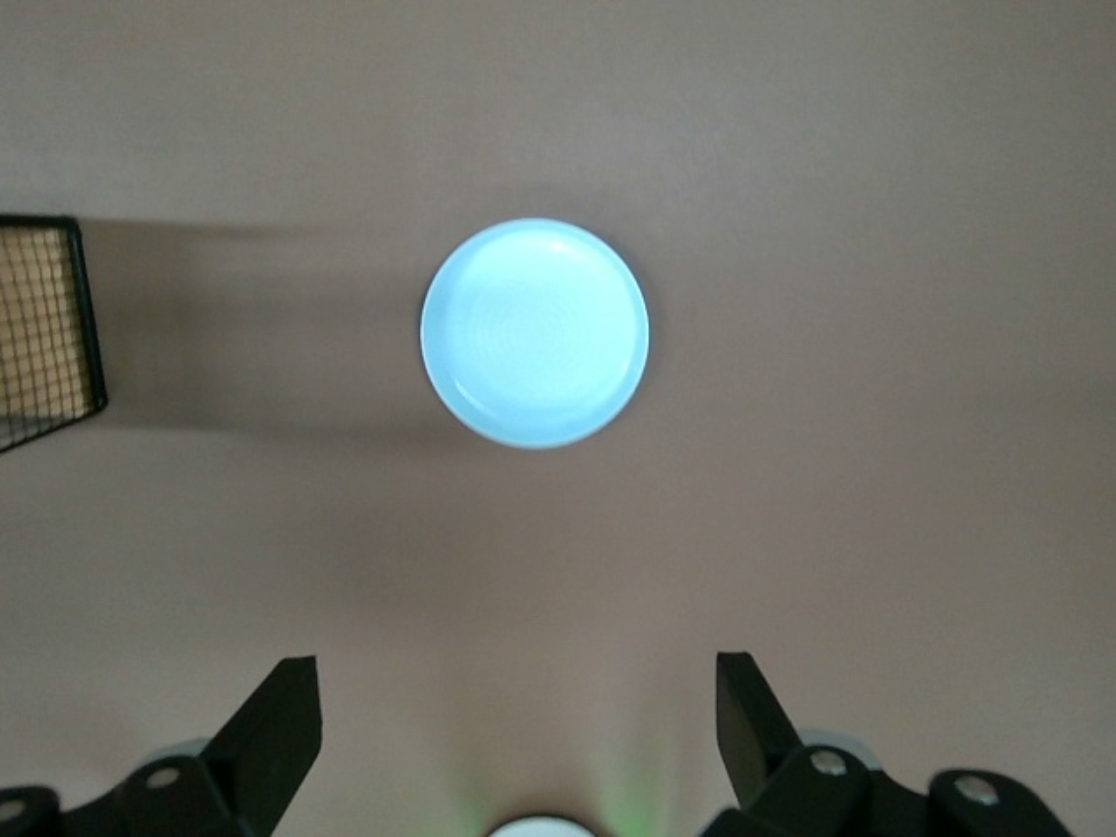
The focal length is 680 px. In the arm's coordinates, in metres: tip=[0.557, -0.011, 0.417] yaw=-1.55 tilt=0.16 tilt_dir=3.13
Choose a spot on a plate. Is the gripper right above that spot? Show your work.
Plate: at (536, 332)
Where the gripper would land: (546, 356)
Gap right in the picture ≈ -0.009 m
Gap up in the picture ≈ 0.020 m
Picture right, in the arm's axes = (cos(yaw), sin(yaw)) = (cos(-1.55), sin(-1.55)) = (0.021, -1.000)
Picture up, in the arm's axes = (-sin(yaw), cos(yaw)) = (1.000, 0.021)
Move = gap right × picture right + gap up × picture up = -0.009 × (0.021, -1.000) + 0.020 × (1.000, 0.021) = (0.020, 0.009) m
Goal = tip + move = (0.557, -0.011) + (0.020, 0.009) = (0.577, -0.002) m
Length of the move = √(0.020² + 0.009²) = 0.022 m
Lined up (within 0.02 m)? 0.022 ≥ 0.02, so no
